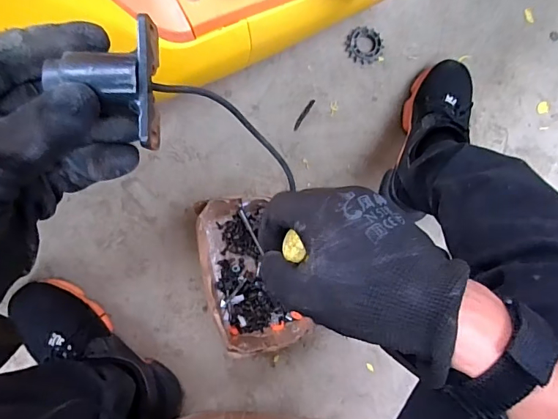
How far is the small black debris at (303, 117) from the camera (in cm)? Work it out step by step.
Opposite edges: (314, 99), (293, 130)
True size ≈ 6.2 cm
Size in the image = √((314 − 293)² + (130 − 99)²) = 37 px
Focal length ≈ 420 px
Distance = focal length × true size ÷ size in the image = 420 × 6.2 ÷ 37 = 70.4 cm
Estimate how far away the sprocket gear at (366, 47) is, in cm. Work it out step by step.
Opposite edges: (344, 45), (383, 45)
True size ≈ 6.7 cm
Size in the image = 383 − 344 = 39 px
Distance = focal length × true size ÷ size in the image = 420 × 6.7 ÷ 39 = 72.2 cm
